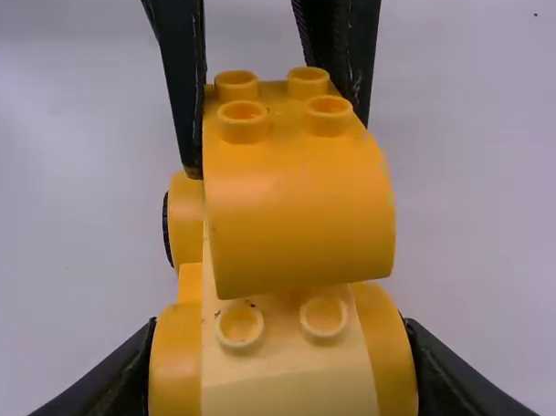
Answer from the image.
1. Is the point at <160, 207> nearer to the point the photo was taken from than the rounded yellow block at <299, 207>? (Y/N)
N.
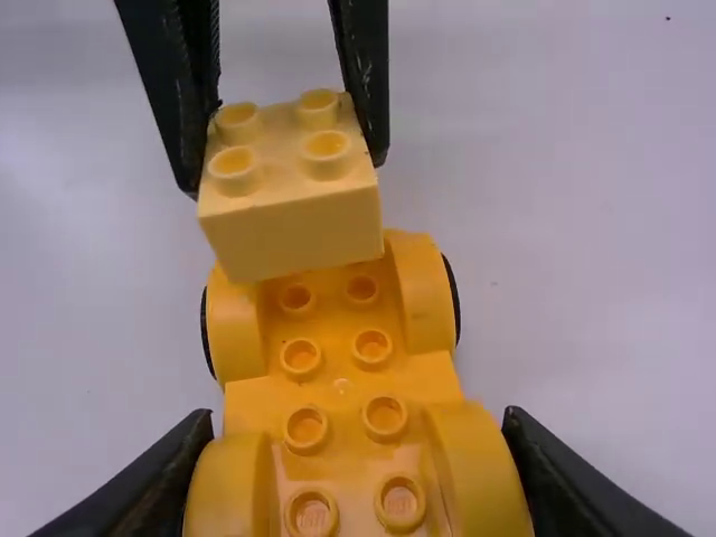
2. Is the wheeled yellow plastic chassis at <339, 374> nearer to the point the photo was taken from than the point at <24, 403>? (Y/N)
Y.
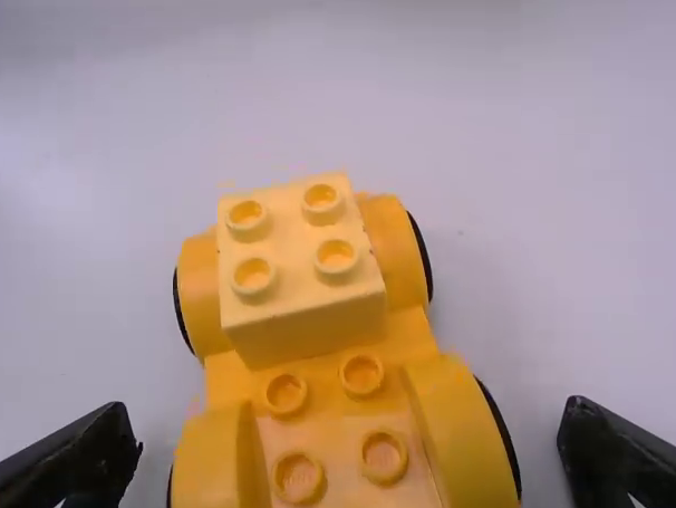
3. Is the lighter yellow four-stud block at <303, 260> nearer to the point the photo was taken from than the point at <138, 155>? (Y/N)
Y.
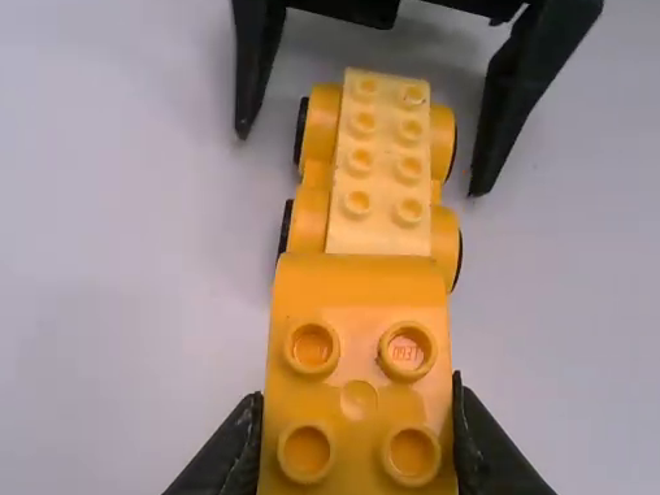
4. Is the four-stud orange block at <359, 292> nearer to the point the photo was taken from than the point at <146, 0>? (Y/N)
Y.
